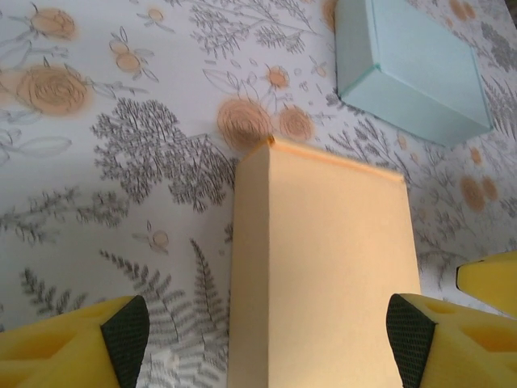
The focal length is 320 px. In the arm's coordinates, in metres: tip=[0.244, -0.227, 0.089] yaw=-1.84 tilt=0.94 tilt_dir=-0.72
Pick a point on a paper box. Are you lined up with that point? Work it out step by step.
Paper box: at (324, 246)
Going straight down, the gripper lands at: (188, 311)
Gap right in the picture ~ 0.053 m
Gap up in the picture ~ 0.030 m
Picture right, in the arm's axes = (cos(yaw), sin(yaw)) = (cos(-1.84), sin(-1.84)) = (-0.266, -0.964)
Picture up, in the arm's axes = (-sin(yaw), cos(yaw)) = (0.964, -0.266)
Move = gap right * picture right + gap up * picture up = 0.053 * (-0.266, -0.964) + 0.030 * (0.964, -0.266) = (0.015, -0.059) m
Target = tip + move = (0.244, -0.227) + (0.015, -0.059) = (0.259, -0.286) m
Length of the move = sqrt(0.015**2 + (-0.059)**2) = 0.061 m
Lined up (within 0.02 m)? 0.061 >= 0.02, so no
